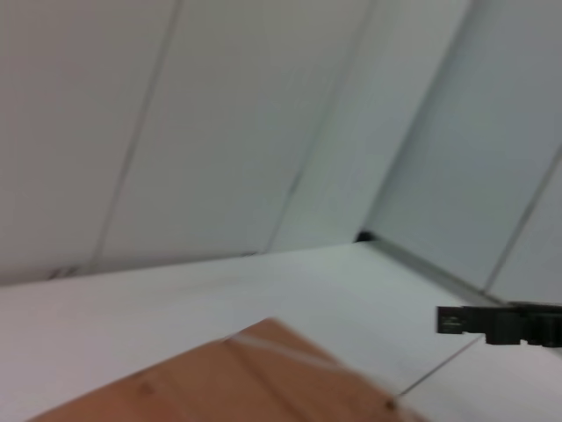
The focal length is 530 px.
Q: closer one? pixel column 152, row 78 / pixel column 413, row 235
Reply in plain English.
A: Going with pixel column 152, row 78.
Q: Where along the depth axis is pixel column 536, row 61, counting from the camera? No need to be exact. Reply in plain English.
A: I'd say 123 centimetres.
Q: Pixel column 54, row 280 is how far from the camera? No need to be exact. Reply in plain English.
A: Roughly 79 centimetres.
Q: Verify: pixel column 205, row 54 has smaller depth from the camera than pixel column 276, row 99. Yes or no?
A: yes
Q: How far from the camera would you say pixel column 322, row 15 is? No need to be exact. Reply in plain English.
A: Somewhere near 94 centimetres.
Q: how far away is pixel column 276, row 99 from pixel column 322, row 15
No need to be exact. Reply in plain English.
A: roughly 16 centimetres
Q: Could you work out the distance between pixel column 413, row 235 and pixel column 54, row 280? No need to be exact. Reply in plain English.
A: My estimate is 95 centimetres.
